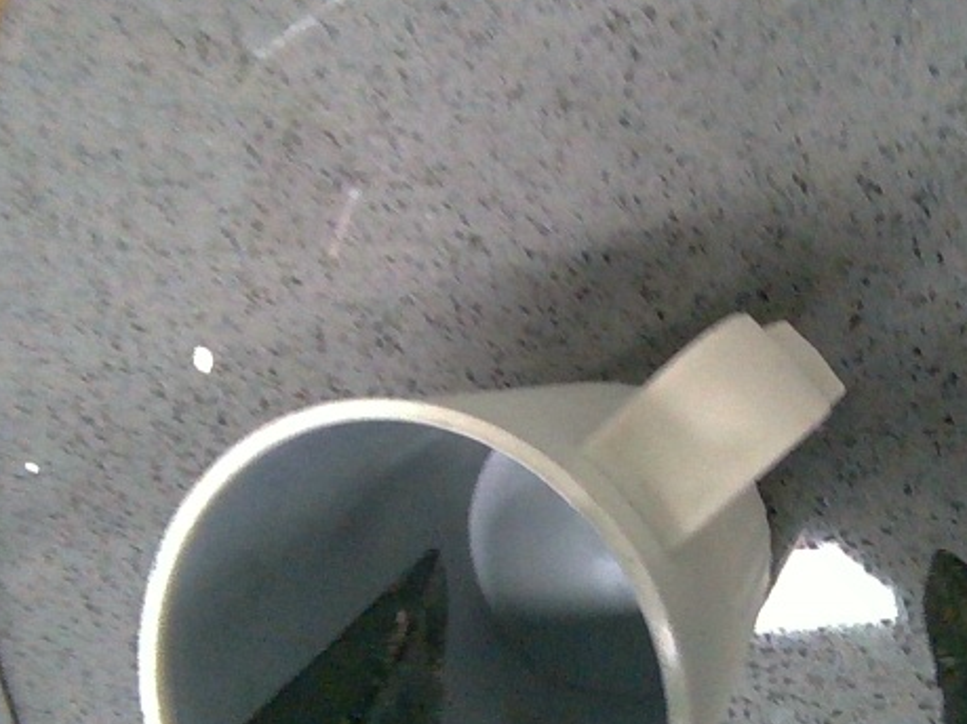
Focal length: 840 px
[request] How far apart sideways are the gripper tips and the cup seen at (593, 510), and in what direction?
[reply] 0.9 cm to the left
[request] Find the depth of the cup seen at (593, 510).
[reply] 9.7 cm
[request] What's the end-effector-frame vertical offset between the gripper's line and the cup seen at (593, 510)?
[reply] 0.9 cm up
